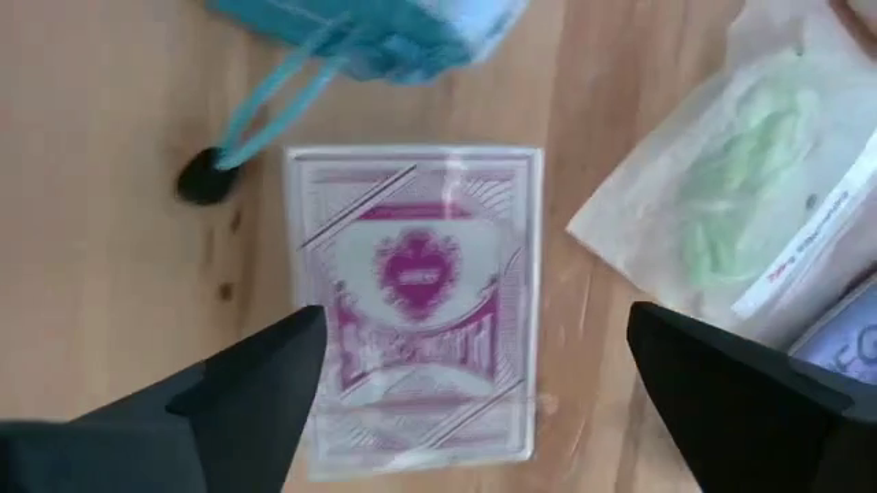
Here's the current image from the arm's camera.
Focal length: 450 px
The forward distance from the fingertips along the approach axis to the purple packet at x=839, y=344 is 3.3 cm.
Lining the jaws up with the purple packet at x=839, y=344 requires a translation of 12.6 cm right and 2.8 cm down.
